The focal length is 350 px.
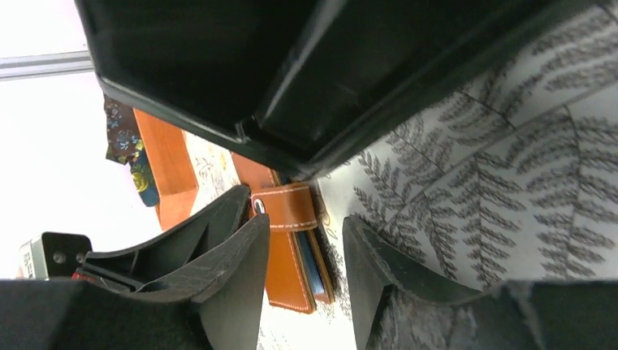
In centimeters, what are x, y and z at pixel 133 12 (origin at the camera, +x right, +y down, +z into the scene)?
(-4.8, -4.4, 9.5)

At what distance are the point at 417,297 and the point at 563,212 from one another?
0.041 metres

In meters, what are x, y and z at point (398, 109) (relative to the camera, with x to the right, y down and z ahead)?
(0.017, -0.012, 0.067)

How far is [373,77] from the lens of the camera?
0.209 ft

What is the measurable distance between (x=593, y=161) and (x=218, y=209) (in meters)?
0.199

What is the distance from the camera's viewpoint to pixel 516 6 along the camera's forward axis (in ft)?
0.142

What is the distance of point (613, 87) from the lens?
0.205 feet

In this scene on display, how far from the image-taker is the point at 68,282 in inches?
1.34

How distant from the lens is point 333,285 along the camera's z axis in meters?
0.182

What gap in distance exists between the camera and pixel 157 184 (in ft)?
1.416

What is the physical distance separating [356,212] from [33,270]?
239 mm

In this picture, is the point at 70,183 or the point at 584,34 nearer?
the point at 584,34

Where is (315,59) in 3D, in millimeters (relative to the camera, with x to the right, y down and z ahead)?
(1, -22, 66)

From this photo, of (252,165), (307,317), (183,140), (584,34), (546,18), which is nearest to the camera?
(546,18)

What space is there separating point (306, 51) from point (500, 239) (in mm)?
68

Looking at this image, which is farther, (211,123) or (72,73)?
(72,73)

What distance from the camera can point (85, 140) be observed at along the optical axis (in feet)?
2.177

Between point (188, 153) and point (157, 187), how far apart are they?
0.058 metres

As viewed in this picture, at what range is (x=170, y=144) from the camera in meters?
0.452

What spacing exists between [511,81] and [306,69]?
0.046 metres

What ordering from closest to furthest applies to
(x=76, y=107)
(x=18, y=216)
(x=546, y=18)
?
(x=546, y=18) < (x=18, y=216) < (x=76, y=107)

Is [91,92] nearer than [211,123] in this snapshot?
No

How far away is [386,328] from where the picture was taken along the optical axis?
0.069 meters
